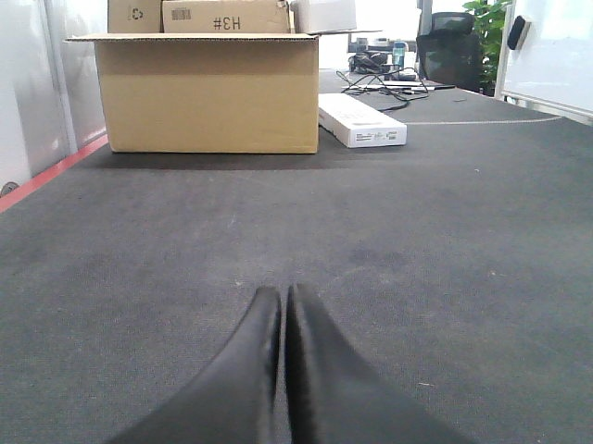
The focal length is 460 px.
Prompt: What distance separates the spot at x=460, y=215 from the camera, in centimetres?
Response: It's about 66.4 cm away.

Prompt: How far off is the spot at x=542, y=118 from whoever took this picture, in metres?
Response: Close to 1.343 m.

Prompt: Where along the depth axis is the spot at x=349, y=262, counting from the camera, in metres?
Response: 0.530 m or so.

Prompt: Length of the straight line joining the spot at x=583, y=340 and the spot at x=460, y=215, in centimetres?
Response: 28.7 cm

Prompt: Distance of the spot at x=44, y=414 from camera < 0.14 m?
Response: no

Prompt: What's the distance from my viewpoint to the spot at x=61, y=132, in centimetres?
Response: I'd say 103.1 cm.

